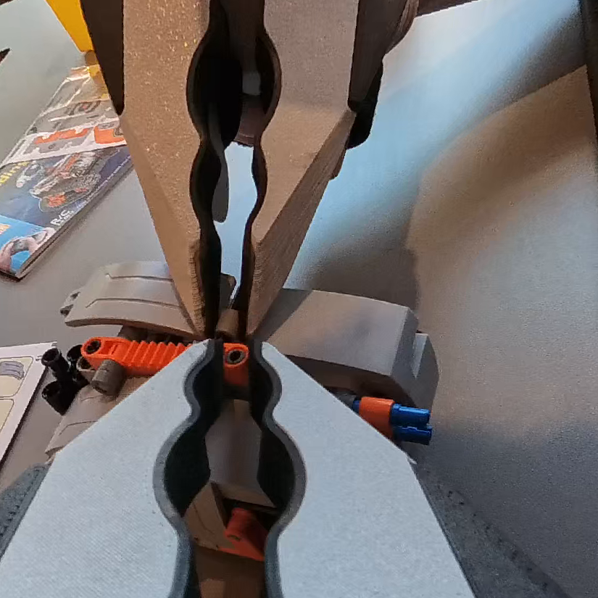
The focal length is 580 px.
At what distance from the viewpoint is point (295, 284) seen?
0.261m

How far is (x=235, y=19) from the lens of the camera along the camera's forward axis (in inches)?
7.84

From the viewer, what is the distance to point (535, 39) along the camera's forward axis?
0.334 metres

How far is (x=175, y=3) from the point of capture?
0.174 meters

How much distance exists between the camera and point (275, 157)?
16.4cm

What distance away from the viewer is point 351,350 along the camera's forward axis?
0.157 metres
